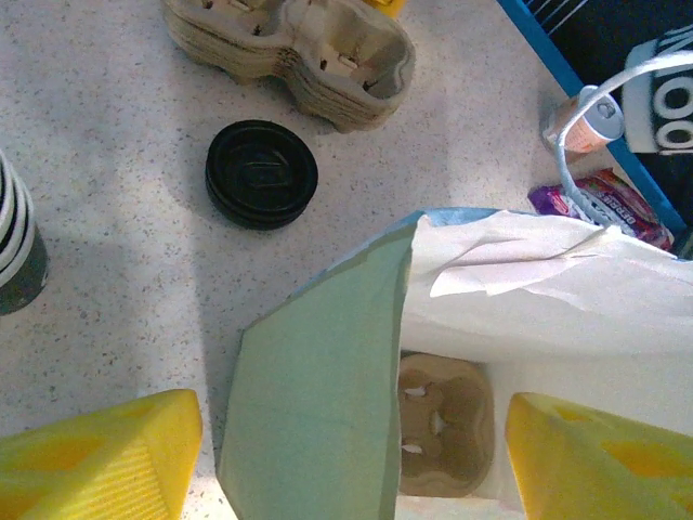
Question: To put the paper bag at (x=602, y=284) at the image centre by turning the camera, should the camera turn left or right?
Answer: right

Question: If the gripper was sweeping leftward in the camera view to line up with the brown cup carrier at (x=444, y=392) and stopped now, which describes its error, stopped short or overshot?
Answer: overshot

